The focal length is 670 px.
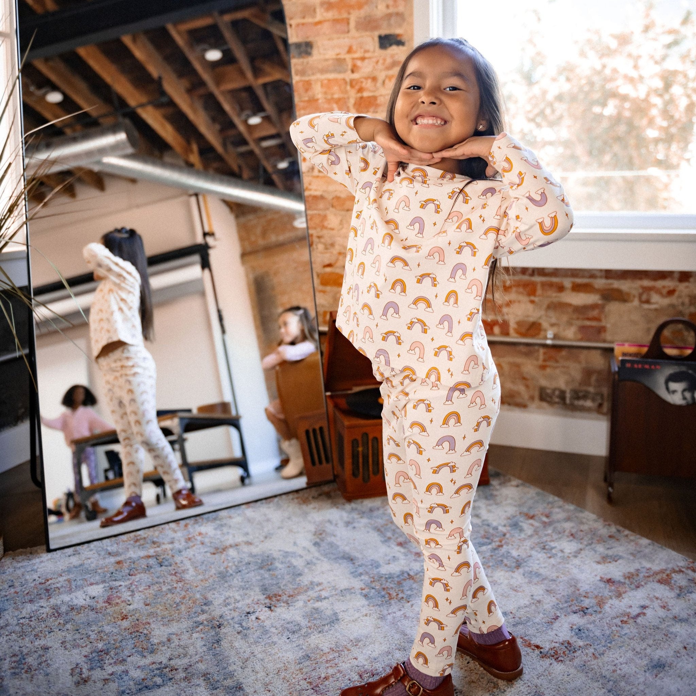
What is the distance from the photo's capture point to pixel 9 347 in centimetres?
246

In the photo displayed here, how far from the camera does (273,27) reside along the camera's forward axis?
2.37m

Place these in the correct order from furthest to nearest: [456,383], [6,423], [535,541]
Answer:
[6,423]
[535,541]
[456,383]

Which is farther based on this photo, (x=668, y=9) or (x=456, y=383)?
(x=668, y=9)

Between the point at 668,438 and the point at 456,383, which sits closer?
the point at 456,383

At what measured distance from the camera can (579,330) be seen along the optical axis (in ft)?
8.70

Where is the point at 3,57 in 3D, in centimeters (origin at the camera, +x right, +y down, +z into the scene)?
(-114, -96, 221)

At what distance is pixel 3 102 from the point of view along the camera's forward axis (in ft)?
7.04

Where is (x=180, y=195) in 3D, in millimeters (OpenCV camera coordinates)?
(-588, -536, 2336)

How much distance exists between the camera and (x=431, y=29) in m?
2.46

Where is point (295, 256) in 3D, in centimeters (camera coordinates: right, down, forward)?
(-20, -34, 247)

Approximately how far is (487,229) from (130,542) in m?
1.60

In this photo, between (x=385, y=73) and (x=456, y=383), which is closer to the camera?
(x=456, y=383)

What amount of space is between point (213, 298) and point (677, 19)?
74.0 inches

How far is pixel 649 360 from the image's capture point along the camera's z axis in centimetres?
215

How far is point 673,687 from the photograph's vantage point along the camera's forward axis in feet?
4.74

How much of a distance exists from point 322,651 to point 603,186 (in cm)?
192

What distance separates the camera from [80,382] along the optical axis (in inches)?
87.9

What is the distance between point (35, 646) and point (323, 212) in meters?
1.79

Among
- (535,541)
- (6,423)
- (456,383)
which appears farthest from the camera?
(6,423)

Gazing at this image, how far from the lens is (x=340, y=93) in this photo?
2.58 m

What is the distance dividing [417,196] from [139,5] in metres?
1.56

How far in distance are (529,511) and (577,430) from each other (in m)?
0.62
